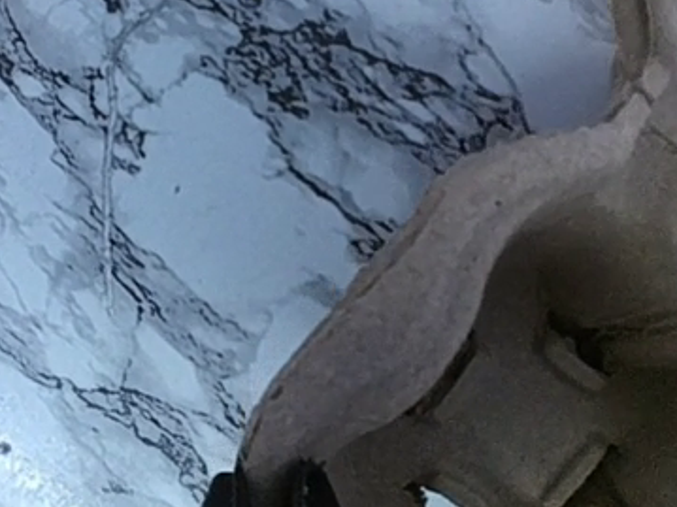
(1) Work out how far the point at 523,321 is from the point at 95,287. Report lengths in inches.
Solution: 3.8 in
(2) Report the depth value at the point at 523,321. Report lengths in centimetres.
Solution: 12.8 cm
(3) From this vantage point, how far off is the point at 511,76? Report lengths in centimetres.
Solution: 15.1 cm
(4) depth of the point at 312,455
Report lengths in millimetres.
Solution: 88 mm
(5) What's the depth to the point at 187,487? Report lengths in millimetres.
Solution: 150 mm
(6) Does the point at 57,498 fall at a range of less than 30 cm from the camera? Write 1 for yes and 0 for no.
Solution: 1
